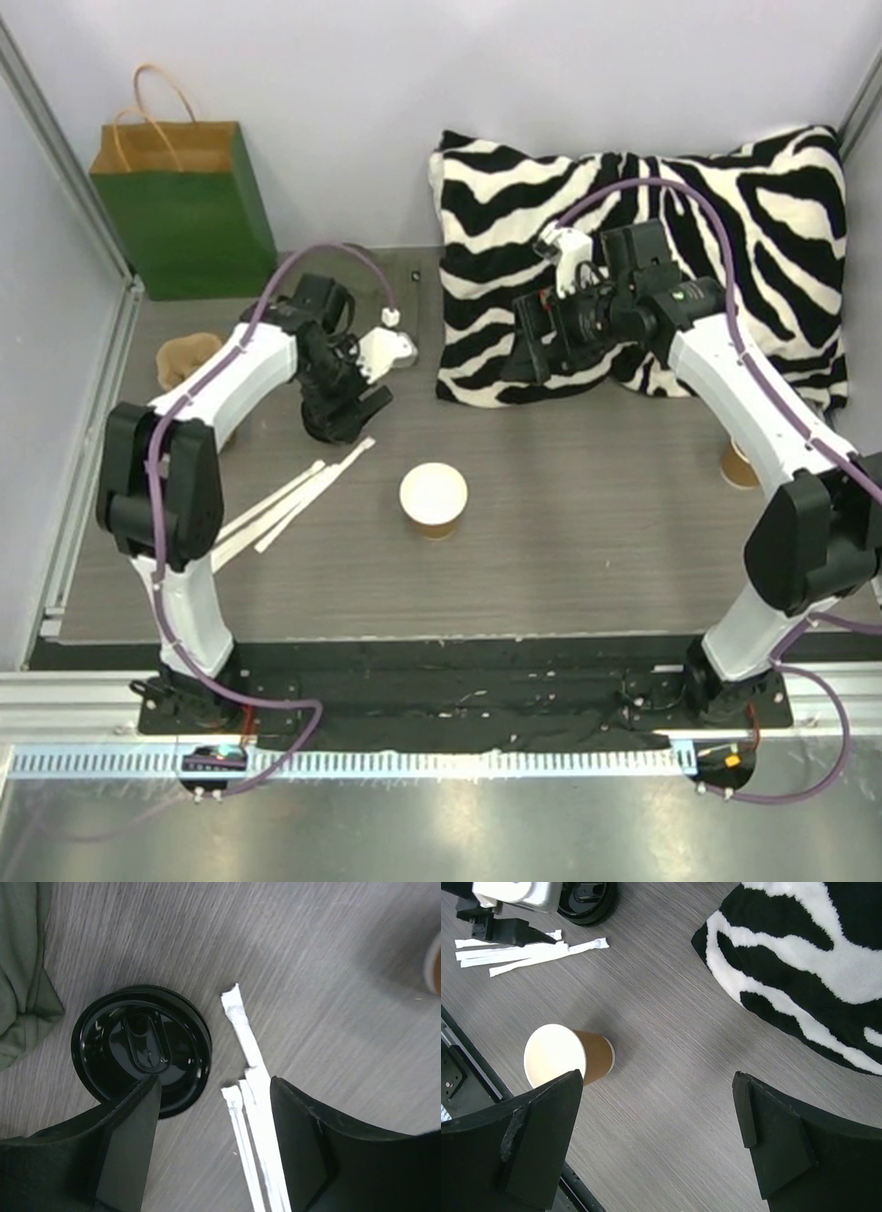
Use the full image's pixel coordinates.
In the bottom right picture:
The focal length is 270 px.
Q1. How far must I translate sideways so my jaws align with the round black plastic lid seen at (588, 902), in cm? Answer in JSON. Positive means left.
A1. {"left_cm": 10.0}

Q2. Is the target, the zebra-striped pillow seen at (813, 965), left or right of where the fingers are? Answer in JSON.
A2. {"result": "right"}

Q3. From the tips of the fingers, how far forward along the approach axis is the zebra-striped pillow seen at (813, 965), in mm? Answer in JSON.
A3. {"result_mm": 111}

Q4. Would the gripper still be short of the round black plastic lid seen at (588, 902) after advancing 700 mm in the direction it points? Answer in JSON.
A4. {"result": false}

